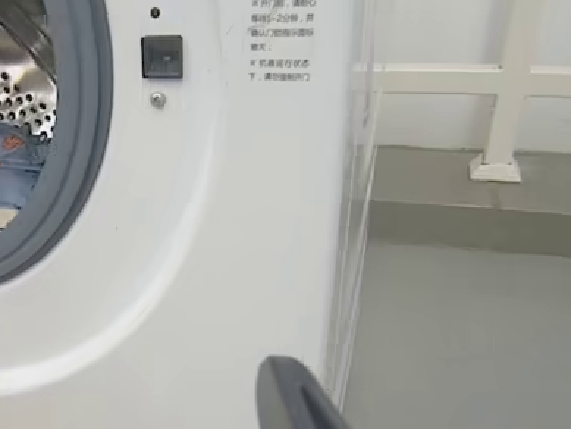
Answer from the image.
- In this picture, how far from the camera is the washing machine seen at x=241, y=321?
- About 410mm
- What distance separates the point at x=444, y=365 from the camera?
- About 921mm
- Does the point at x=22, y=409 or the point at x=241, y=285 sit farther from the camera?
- The point at x=22, y=409
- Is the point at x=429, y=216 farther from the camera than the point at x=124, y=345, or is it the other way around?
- The point at x=429, y=216
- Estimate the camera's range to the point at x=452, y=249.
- About 1152mm
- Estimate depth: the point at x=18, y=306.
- About 456mm
